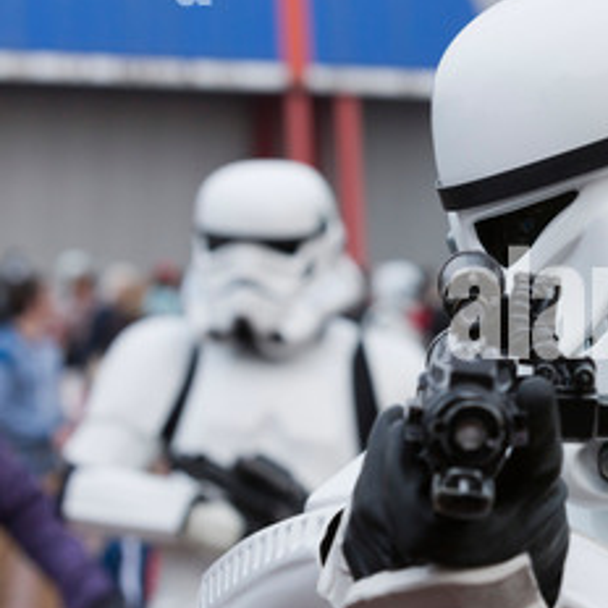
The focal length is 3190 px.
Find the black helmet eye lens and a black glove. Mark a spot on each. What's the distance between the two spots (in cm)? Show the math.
Black helmet eye lens: at (520, 226), depth: about 187.7 cm
Black glove: at (462, 541), depth: about 147.0 cm
Difference in the image plane: about 16.1 cm
Depth difference = 187.7 - 147.0 = 40.7 cm
Distance = sqrt(difference in the image plane^2 + depth difference^2) = sqrt(16.1^2 + 40.7^2) = 43.8 cm
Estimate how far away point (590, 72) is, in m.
1.83
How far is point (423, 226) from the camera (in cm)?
192.6
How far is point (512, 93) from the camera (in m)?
1.84
